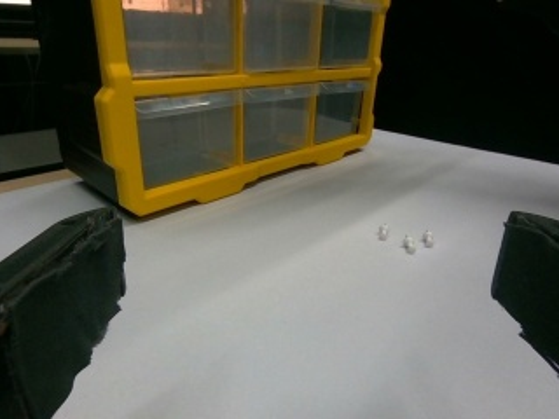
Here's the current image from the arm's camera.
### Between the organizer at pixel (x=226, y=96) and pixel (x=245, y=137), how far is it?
0.06m.

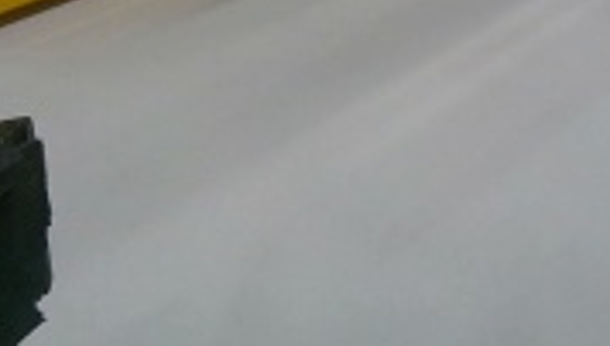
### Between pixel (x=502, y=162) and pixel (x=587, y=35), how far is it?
0.10m.

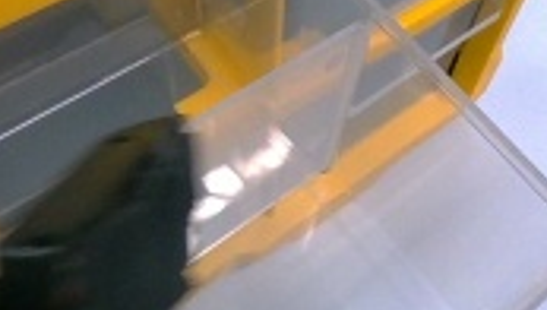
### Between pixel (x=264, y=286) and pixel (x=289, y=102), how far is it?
0.18m.

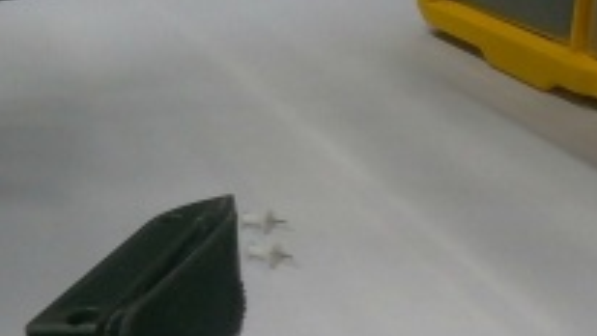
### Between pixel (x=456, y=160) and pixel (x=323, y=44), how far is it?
0.17m.

